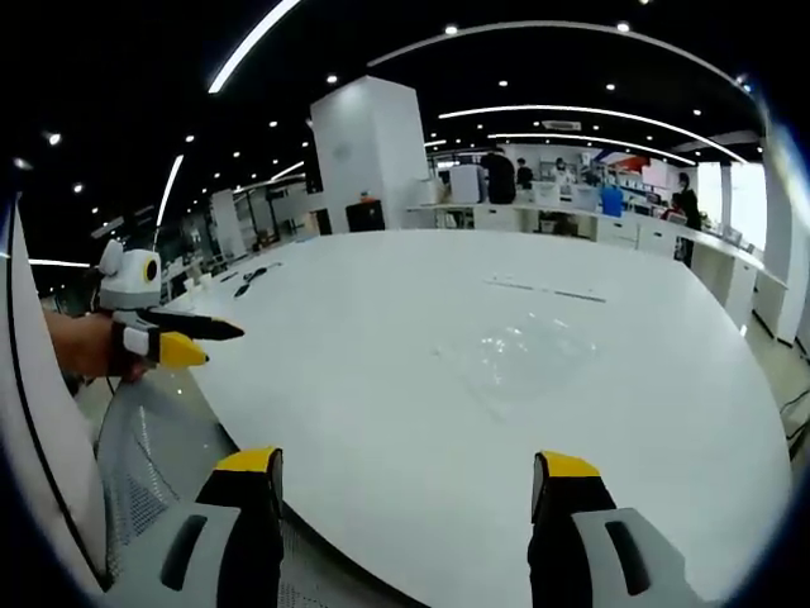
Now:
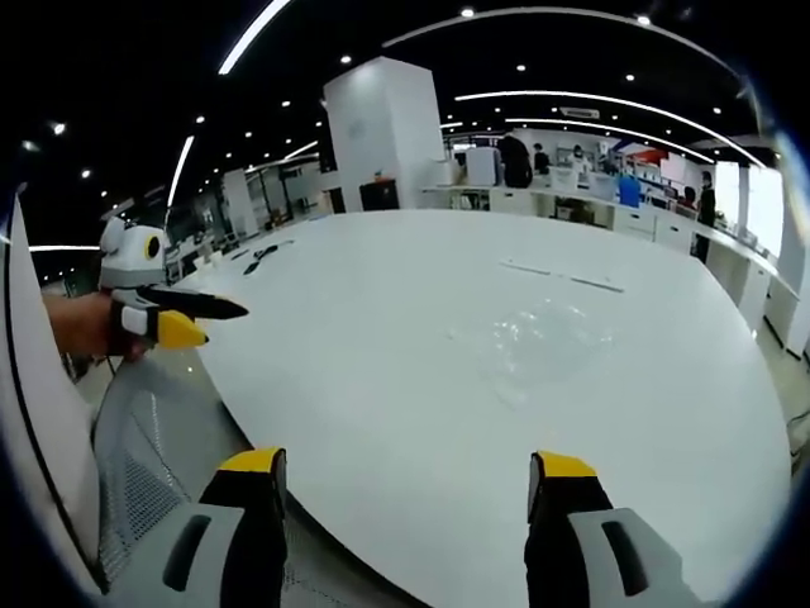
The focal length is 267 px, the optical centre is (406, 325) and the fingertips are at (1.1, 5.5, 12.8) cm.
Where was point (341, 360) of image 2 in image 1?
[332, 379]
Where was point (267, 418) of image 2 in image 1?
[262, 435]
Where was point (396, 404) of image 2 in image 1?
[387, 419]
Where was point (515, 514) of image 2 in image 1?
[510, 519]
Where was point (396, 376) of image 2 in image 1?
[386, 393]
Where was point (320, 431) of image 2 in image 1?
[315, 445]
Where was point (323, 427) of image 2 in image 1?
[317, 441]
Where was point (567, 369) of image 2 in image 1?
[553, 379]
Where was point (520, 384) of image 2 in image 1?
[507, 396]
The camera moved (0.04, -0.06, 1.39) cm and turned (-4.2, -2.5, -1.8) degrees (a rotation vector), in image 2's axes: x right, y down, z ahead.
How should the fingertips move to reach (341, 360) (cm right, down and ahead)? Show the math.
Same point in image 1: (332, 379)
Lens distortion: small
Corrected for the turn = (332, 379) rotated by (4.2, 2.5, 1.8) degrees = (344, 356)
Parallax in y = 356 − 360 = -4 px, too small to triangulate
Estimated depth ≈ 36.7 cm
Right of the camera ≈ -9.2 cm
Down from the camera ≈ 4.9 cm
Offset = (right, down, depth) − fingertips = (-9.2, 4.9, 36.7) − (1.1, 5.5, 12.8) = (-10.3, -0.6, 23.9) cm
If I closed now, would that point be between the fingertips? no
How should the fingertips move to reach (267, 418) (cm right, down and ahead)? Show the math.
Same point in image 1: (262, 435)
Lens distortion: too large to triangulate
Estimated depth ≈ 28.6 cm
Right of the camera ≈ -17.3 cm
Down from the camera ≈ 11.6 cm
Offset = (right, down, depth) − fingertips = (-17.3, 11.6, 28.6) − (1.1, 5.5, 12.8) = (-18.4, 6.1, 15.8) cm
If I closed now, would that point be between the fingertips? no
